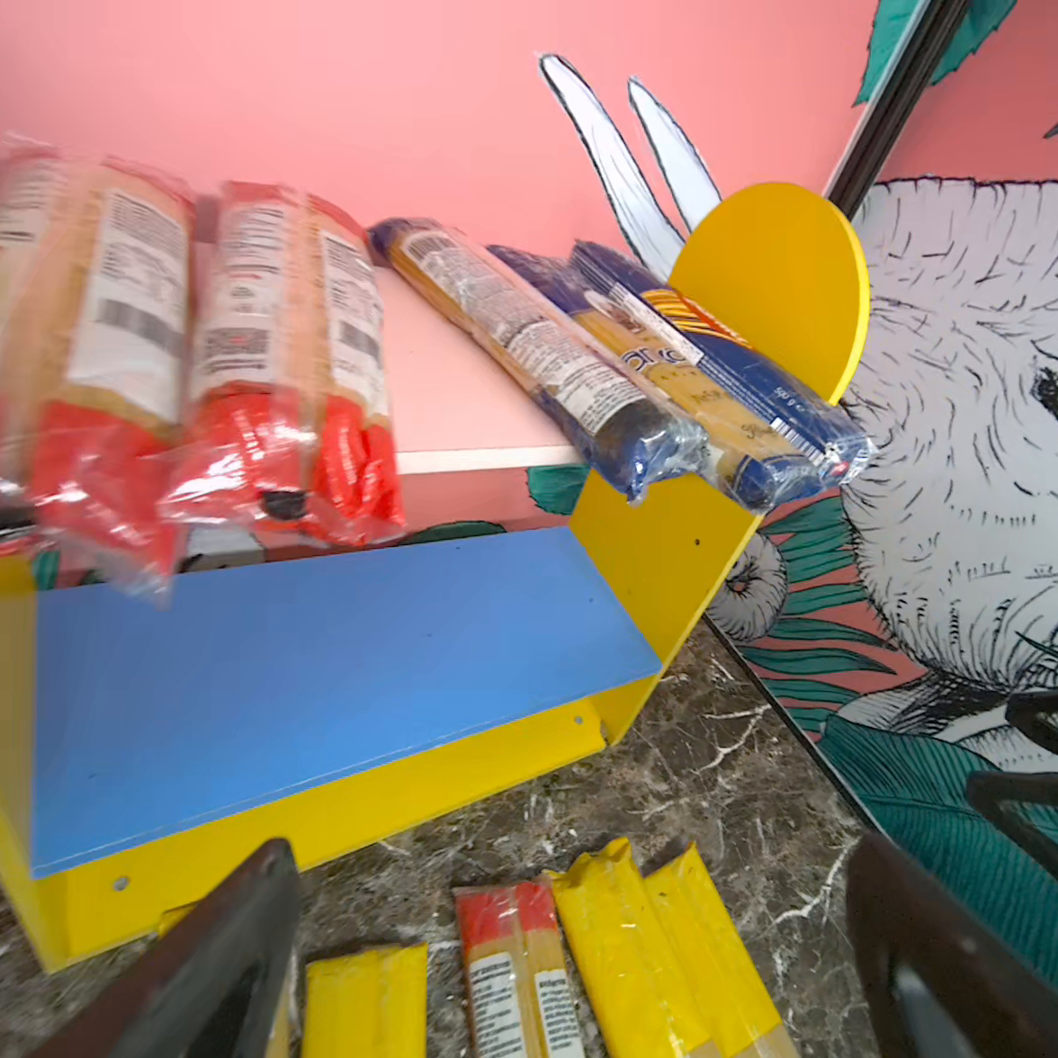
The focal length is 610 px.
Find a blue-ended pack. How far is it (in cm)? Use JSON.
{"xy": [775, 395], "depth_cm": 38.7}
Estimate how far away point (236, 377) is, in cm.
21.6
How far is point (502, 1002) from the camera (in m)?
0.460
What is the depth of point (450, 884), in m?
0.535
